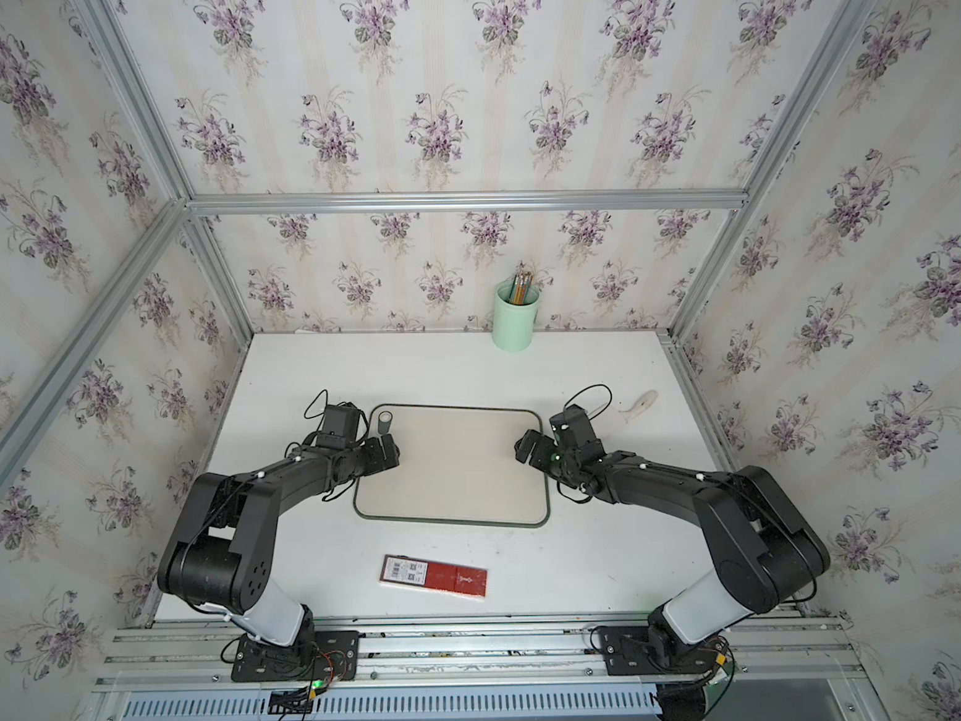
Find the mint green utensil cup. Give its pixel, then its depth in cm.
(513, 324), 114.0 cm
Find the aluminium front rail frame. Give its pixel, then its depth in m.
(563, 666), 0.738 m
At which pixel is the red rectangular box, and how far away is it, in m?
(455, 578), 0.812 m
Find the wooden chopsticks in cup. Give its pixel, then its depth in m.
(521, 282), 1.107 m
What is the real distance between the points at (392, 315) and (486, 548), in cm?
65.4
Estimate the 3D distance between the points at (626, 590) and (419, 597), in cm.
37.7
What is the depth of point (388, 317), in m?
1.236
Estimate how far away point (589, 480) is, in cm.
68.9
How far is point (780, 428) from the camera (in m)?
0.929
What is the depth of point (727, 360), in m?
1.093
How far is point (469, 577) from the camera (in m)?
0.816
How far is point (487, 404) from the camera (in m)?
1.057
